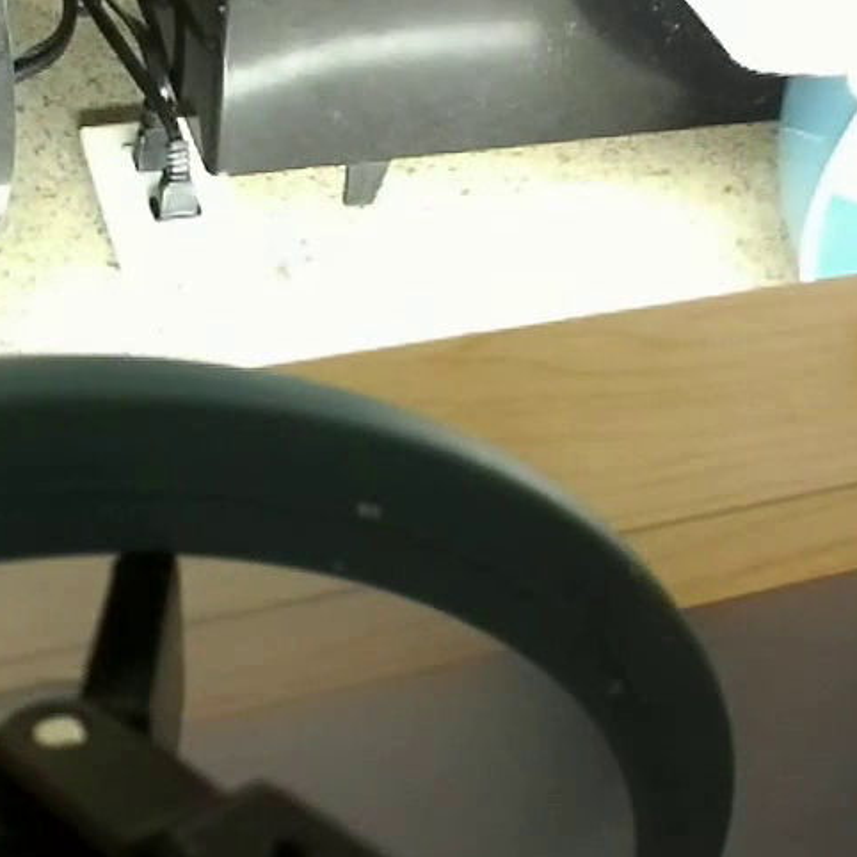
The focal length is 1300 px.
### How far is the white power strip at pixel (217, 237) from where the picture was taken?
Looks like 667 millimeters.

